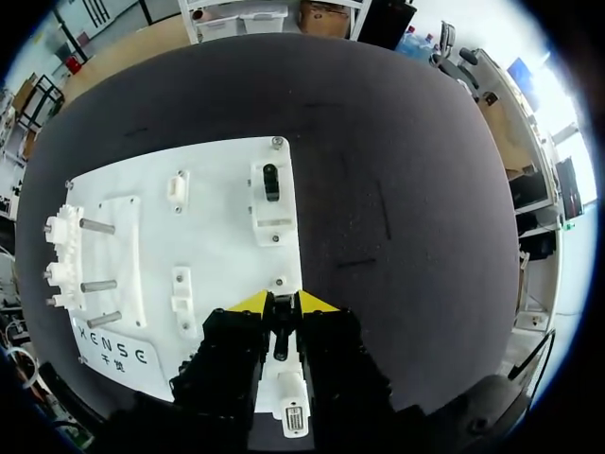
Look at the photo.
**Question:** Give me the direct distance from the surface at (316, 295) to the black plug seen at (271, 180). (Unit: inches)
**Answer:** 3.8

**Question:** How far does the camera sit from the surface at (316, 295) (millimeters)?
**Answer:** 151

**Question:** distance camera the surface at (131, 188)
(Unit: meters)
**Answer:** 0.144

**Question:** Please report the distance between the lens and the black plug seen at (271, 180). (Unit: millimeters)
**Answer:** 107

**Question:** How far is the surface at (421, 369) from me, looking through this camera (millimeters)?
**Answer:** 144

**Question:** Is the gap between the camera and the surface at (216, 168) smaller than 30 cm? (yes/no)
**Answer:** yes

